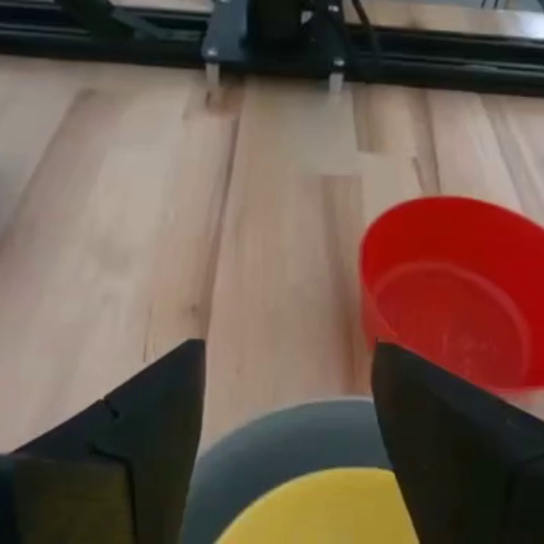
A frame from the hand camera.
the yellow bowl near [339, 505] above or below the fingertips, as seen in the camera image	Below.
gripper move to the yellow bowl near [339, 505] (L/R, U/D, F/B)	Right 1.9 centimetres, then down 7.6 centimetres, then forward 3.2 centimetres.
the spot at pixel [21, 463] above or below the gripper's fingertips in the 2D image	Below.
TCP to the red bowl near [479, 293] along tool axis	16.9 centimetres.
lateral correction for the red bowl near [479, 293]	Right.
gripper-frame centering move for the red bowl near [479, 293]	Right 12.3 centimetres, then down 5.5 centimetres.
